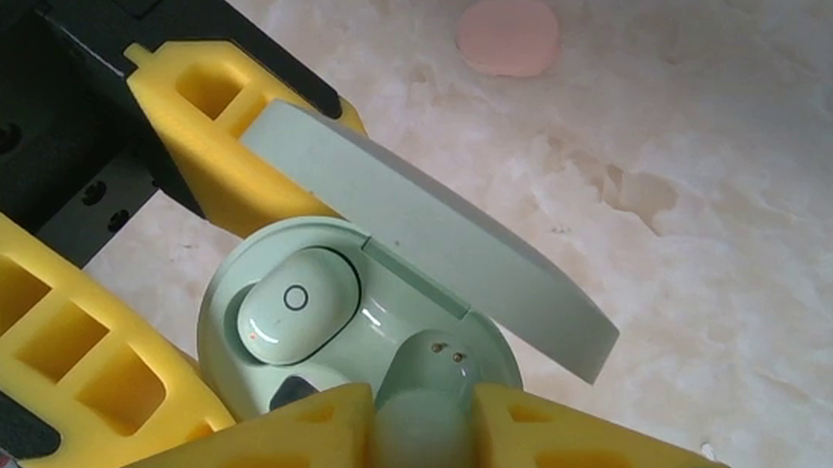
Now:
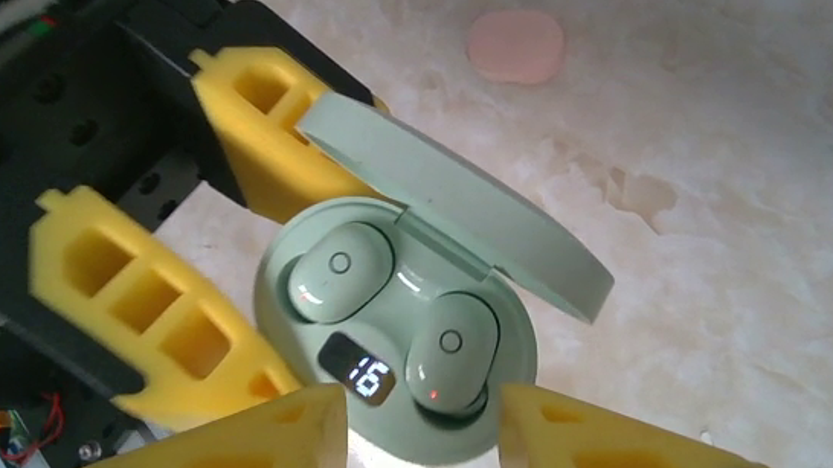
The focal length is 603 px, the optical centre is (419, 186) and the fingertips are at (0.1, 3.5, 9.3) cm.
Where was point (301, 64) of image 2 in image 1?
[256, 61]
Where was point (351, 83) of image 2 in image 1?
[316, 83]
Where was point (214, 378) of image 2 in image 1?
[144, 433]
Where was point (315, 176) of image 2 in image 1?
[272, 190]
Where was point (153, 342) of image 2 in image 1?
[71, 391]
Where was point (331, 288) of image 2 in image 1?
[286, 327]
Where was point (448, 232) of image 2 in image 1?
[418, 268]
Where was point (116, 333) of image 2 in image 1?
[25, 381]
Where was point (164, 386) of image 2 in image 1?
[82, 445]
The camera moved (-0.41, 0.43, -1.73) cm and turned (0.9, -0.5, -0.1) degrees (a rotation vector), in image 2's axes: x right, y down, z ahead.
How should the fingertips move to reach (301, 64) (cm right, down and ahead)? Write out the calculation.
Same point in image 1: (256, 61)
Lens distortion: small
With the camera's turn undone = (256, 61) rotated by (-0.9, 0.5, 0.1) degrees = (262, 71)
Disparity in x = 262 − 301 = -39 px
Pixels from centre = 262 − 419 = -157 px
Depth = (focal length × move right − pixels from centre × move ahead) ÷ disparity = (603 × (-0.41) − (-157) × (-1.73)) ÷ (-39) = (-247.23 − 271.61) ÷ (-39) = -518.84 ÷ (-39) = 13.3 cm
Right of the camera = (x − centre x) × depth ÷ focal length = (301 − 419) × 13.3 ÷ 603 = -2.6 cm
Down from the camera = (y − centre y) × depth ÷ focal length = (64 − 186) × 13.3 ÷ 603 = -2.7 cm
From the fingertips = (right, down, depth) − fingertips = (-2.6, -2.7, 13.3) − (0.1, 3.5, 9.3) = (-2.7, -6.2, 4.0) cm
Would closing now pinch that exact spot? no
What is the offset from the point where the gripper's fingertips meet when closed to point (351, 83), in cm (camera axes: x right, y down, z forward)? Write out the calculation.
Same point in image 1: (316, 83)
Lens distortion: small
With the camera's turn undone = (316, 83) rotated by (-0.9, 0.5, 0.1) degrees = (322, 93)
Disparity in x = 322 − 351 = -29 px
Pixels from centre = 322 − 419 = -97 px
Depth = (focal length × move right − pixels from centre × move ahead) ÷ disparity = (603 × (-0.41) − (-97) × (-1.73)) ÷ (-29) = (-247.23 − 167.81) ÷ (-29) = -415.04 ÷ (-29) = 14.3 cm
Right of the camera = (x − centre x) × depth ÷ focal length = (351 − 419) × 14.3 ÷ 603 = -1.6 cm
Down from the camera = (y − centre y) × depth ÷ focal length = (83 − 186) × 14.3 ÷ 603 = -2.4 cm
From the fingertips = (right, down, depth) − fingertips = (-1.6, -2.4, 14.3) − (0.1, 3.5, 9.3) = (-1.7, -5.9, 5.0) cm
Would closing now pinch that exact spot? no
